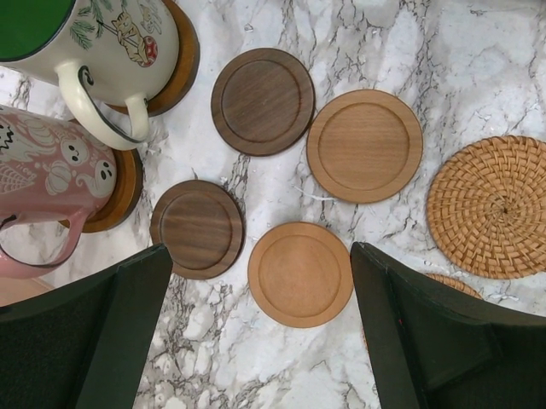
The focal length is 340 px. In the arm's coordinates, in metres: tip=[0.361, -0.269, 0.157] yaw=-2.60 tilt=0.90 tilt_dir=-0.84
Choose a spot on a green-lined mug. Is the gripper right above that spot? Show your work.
Green-lined mug: at (107, 50)
Where the gripper would land: (303, 231)
Gap right in the picture ≈ -0.115 m
Gap up in the picture ≈ 0.123 m
Picture right, in the arm's axes = (cos(yaw), sin(yaw)) = (cos(-2.60), sin(-2.60)) = (-0.857, -0.516)
Picture up, in the arm's axes = (-sin(yaw), cos(yaw)) = (0.516, -0.857)
Move = gap right * picture right + gap up * picture up = -0.115 * (-0.857, -0.516) + 0.123 * (0.516, -0.857) = (0.162, -0.046) m
New position = tip + move = (0.361, -0.269) + (0.162, -0.046) = (0.523, -0.315) m
Length of the move = sqrt(0.162^2 + (-0.046)^2) = 0.168 m
Lined up (within 0.02 m)? 0.168 >= 0.02, so no
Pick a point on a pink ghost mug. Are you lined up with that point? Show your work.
Pink ghost mug: at (57, 170)
Where the gripper would land: (303, 231)
Gap right in the picture ≈ -0.165 m
Gap up in the picture ≈ 0.047 m
Picture right, in the arm's axes = (cos(yaw), sin(yaw)) = (cos(-2.60), sin(-2.60)) = (-0.857, -0.516)
Picture up, in the arm's axes = (-sin(yaw), cos(yaw)) = (0.516, -0.857)
Move = gap right * picture right + gap up * picture up = -0.165 * (-0.857, -0.516) + 0.047 * (0.516, -0.857) = (0.166, 0.045) m
New position = tip + move = (0.361, -0.269) + (0.166, 0.045) = (0.527, -0.224) m
Length of the move = sqrt(0.166^2 + 0.045^2) = 0.172 m
Lined up (within 0.02 m)? 0.172 >= 0.02, so no
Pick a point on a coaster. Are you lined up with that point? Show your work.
Coaster: at (364, 142)
Where the gripper would land: (303, 231)
Gap right in the picture ≈ 0.050 m
Gap up in the picture ≈ 0.071 m
Picture right, in the arm's axes = (cos(yaw), sin(yaw)) = (cos(-2.60), sin(-2.60)) = (-0.857, -0.516)
Picture up, in the arm's axes = (-sin(yaw), cos(yaw)) = (0.516, -0.857)
Move = gap right * picture right + gap up * picture up = 0.050 * (-0.857, -0.516) + 0.071 * (0.516, -0.857) = (-0.006, -0.087) m
New position = tip + move = (0.361, -0.269) + (-0.006, -0.087) = (0.355, -0.356) m
Length of the move = sqrt((-0.006)^2 + (-0.087)^2) = 0.087 m
Lined up (within 0.02 m)? 0.087 >= 0.02, so no
